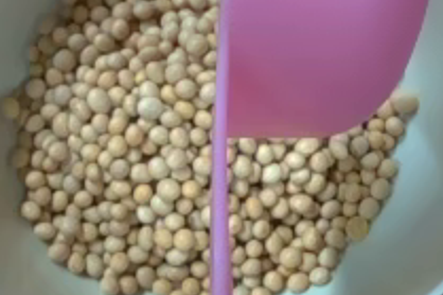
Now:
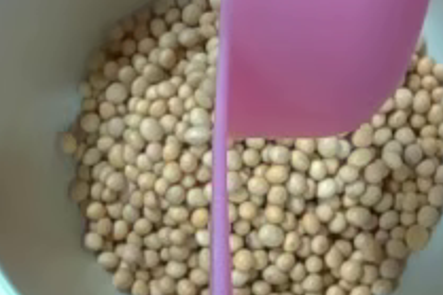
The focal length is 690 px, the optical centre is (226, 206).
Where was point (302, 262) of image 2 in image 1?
[242, 245]
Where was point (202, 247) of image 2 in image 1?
[143, 224]
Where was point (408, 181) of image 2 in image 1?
[352, 172]
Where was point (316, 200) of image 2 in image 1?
[261, 184]
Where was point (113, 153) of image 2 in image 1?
[57, 122]
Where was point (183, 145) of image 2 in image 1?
[130, 118]
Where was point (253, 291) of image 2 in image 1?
[191, 272]
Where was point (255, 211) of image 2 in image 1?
[198, 190]
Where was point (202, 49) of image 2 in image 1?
[156, 23]
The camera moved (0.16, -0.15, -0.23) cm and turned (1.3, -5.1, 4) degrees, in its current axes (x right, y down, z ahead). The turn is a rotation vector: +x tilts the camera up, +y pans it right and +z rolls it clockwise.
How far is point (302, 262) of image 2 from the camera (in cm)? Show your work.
Match in image 1: (242, 245)
Lens distortion: small
Without the rotation = (242, 245) rotated by (-1.3, 5.1, -4) degrees = (307, 258)
Parallax in x = 307 − 302 = 5 px, too small to triangulate
Depth by eye ≈ 22.4 cm
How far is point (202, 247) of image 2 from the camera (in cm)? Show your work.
Match in image 1: (143, 224)
Lens distortion: small
Without the rotation = (143, 224) rotated by (-1.3, 5.1, -4) degrees = (207, 243)
Parallax in x = 207 − 202 = 5 px, too small to triangulate
Depth by eye ≈ 22.4 cm
